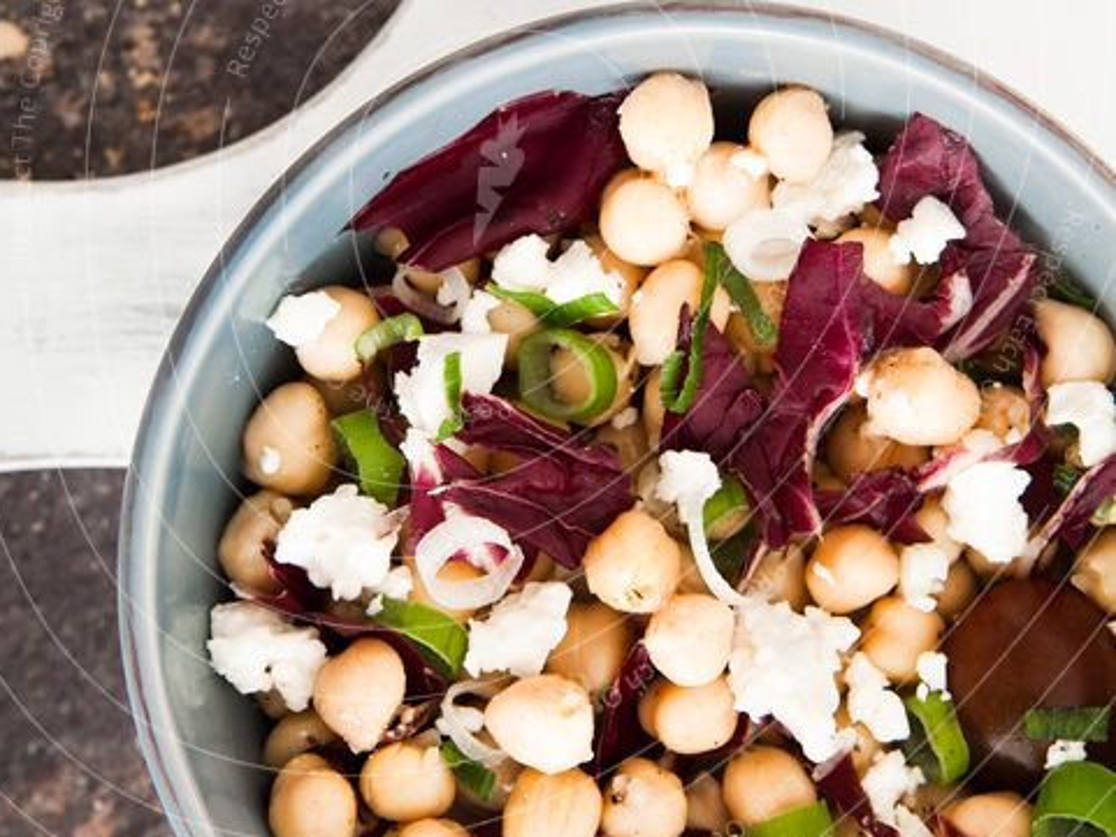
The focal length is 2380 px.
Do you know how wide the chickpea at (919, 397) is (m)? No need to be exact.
0.01 m.

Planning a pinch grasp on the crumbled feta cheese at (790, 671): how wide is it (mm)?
16 mm.

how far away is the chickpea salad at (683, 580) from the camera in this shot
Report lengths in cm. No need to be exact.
29 cm.

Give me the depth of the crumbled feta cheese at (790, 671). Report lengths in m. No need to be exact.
0.28 m.

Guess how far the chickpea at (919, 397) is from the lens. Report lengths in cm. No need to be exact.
28 cm.

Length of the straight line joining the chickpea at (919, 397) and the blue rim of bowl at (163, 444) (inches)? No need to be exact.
4 in.

